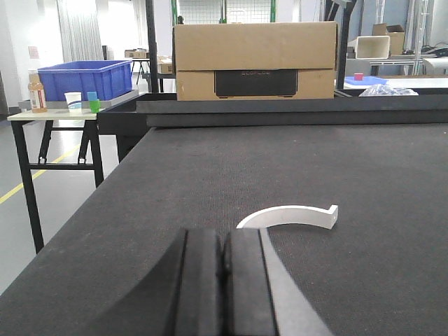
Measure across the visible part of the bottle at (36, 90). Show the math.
Physical size ≈ 20.1 cm
Opposite edges: (33, 69), (39, 112)
Size in pixels = sqrt((39 - 33)^2 + (112 - 69)^2) = 43 px
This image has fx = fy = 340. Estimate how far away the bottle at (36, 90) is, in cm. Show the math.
Distance = focal length * physical size / size in pixels = 340 * 20.1 / 43 = 158.9 cm
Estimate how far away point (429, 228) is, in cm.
44.8
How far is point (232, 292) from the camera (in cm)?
7.9
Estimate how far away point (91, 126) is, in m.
1.571
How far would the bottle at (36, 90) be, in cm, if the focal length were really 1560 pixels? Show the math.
Distance = focal length * physical size / size in pixels = 1560 * 20.1 / 43 = 729.2 cm
